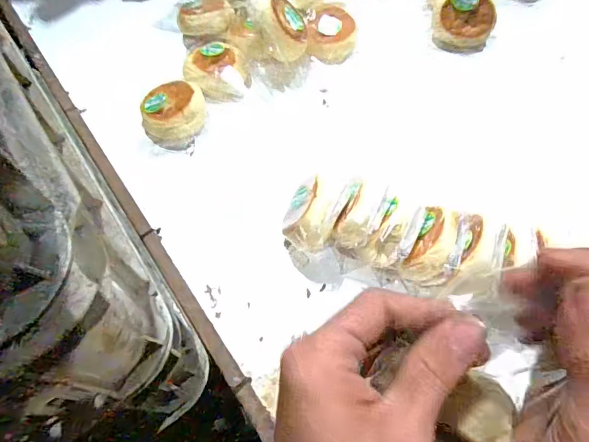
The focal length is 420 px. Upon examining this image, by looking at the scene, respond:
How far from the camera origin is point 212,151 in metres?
0.576

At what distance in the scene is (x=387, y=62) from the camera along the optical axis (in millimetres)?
638

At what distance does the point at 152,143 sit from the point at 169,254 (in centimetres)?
17.3

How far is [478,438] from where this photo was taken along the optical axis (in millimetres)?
186

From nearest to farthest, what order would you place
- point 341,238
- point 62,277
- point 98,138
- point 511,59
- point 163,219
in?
point 62,277 → point 341,238 → point 163,219 → point 98,138 → point 511,59

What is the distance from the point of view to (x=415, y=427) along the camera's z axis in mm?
157

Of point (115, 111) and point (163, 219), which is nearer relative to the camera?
point (163, 219)

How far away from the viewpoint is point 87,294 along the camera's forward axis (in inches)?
7.43

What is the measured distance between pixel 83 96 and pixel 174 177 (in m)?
0.214

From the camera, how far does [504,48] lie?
2.150ft

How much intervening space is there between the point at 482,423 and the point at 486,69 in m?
0.591

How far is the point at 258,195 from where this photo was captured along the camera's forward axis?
0.553 m

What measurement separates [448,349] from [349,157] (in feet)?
1.387

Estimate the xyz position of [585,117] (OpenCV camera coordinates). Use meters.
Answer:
(0.410, -0.146, 0.587)

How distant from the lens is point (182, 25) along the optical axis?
65.0 centimetres

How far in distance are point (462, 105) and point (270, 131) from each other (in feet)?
0.922

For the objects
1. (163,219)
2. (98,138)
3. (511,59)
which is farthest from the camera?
(511,59)

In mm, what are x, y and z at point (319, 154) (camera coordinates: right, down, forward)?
(35, -92, 575)

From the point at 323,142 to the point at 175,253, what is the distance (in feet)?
0.819

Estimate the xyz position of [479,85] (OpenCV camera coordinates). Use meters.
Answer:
(0.276, -0.202, 0.621)

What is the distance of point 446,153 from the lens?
0.583 metres

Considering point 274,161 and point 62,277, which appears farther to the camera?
point 274,161
